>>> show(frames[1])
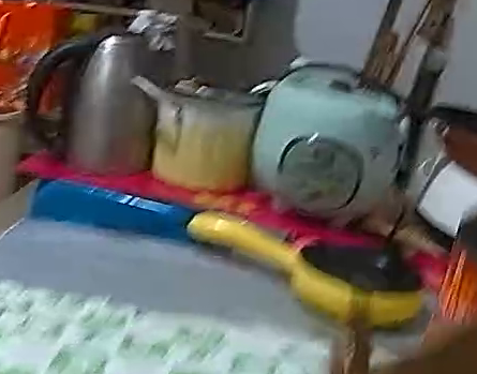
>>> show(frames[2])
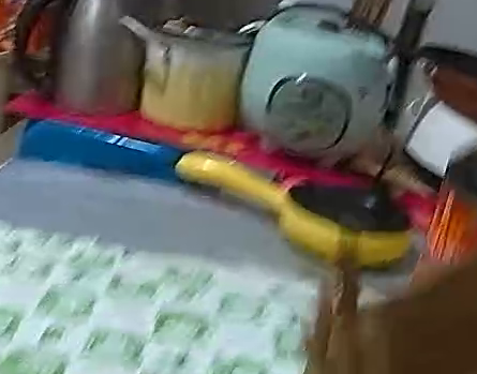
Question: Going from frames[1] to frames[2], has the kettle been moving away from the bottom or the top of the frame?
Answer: the bottom

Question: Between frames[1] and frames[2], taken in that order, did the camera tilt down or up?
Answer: down

